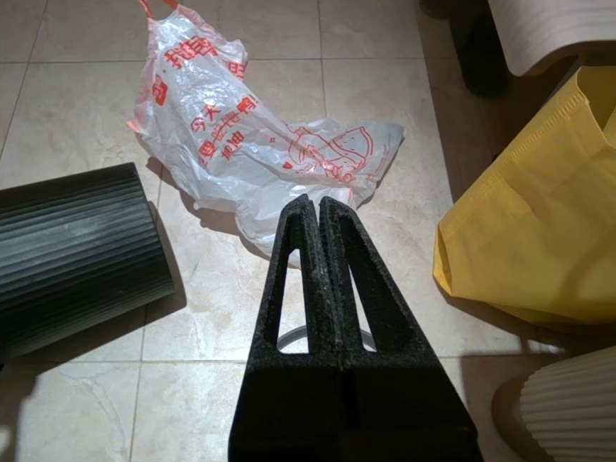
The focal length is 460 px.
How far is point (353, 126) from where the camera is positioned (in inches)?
31.00

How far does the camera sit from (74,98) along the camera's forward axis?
2.745 ft

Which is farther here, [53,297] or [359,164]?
[359,164]

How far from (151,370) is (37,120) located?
0.509 meters

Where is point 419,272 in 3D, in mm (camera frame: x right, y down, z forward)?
(175, 65, 744)

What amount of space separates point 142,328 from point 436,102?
2.144ft

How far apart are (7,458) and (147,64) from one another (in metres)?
0.574

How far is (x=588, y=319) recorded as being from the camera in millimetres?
613

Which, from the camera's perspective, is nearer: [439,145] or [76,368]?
[76,368]

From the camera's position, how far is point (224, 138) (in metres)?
0.628

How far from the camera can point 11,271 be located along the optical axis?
51.3 centimetres

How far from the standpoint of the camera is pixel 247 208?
66.9 cm

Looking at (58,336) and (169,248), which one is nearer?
(58,336)

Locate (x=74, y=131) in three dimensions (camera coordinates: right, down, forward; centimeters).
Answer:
(-42.3, -18.0, 80.9)

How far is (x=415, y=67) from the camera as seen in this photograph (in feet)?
2.968

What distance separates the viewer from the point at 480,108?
87.5cm

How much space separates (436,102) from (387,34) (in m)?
0.187

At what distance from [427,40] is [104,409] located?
0.877 m

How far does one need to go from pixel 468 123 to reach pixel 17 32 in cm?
90.4

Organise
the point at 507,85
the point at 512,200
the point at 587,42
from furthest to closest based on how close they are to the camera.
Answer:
the point at 507,85
the point at 512,200
the point at 587,42

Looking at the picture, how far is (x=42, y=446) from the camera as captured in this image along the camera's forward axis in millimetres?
614

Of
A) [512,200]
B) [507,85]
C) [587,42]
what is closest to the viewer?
[587,42]

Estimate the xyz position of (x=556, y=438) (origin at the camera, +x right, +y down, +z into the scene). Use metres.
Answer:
(0.280, 0.236, 0.536)
